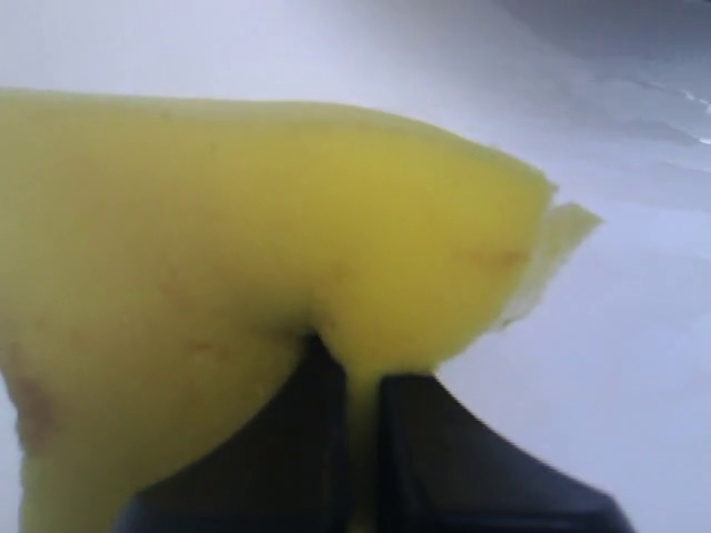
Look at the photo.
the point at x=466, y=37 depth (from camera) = 13cm
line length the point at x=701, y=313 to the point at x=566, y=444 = 5cm
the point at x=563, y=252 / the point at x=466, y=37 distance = 6cm
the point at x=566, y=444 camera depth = 15cm
